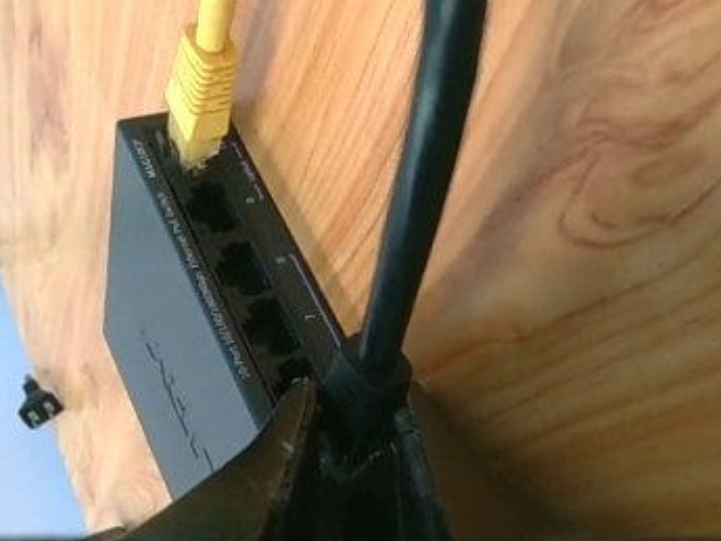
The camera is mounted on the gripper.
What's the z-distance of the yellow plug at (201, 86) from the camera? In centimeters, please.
16.4 cm
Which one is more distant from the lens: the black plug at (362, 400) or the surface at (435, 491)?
The black plug at (362, 400)
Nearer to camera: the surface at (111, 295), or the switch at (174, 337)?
The switch at (174, 337)
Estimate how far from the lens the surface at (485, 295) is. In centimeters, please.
12.3 cm
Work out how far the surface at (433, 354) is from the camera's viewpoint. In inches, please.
5.5 in
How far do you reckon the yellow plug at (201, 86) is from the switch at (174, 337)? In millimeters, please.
59 mm
